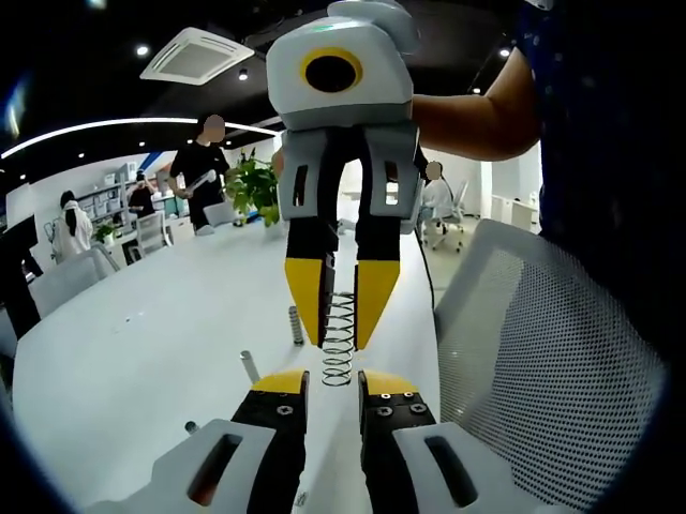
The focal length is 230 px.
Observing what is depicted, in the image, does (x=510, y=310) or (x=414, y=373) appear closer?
(x=510, y=310)

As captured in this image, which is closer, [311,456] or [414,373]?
[311,456]

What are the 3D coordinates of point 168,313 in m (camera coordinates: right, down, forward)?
(-0.359, 0.098, 0.372)

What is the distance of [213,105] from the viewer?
10.357 feet

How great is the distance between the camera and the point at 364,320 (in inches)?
4.40

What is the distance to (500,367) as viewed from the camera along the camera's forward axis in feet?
0.542

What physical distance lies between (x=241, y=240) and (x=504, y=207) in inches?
151.37

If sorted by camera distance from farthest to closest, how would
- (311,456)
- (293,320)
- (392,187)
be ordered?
(293,320) → (311,456) → (392,187)

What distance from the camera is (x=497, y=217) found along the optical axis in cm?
320.2

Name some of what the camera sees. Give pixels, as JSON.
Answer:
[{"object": "spring", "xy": [340, 342]}]

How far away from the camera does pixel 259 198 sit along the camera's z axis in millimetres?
761

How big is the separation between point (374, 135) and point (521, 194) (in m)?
4.475

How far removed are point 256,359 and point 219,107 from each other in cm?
516.0

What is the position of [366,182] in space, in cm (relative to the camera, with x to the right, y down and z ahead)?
(1.5, -4.6, 11.9)

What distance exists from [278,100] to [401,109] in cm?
6.6

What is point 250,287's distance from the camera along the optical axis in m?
0.476

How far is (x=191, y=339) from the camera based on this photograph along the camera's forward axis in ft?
0.977

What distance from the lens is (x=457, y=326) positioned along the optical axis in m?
0.271
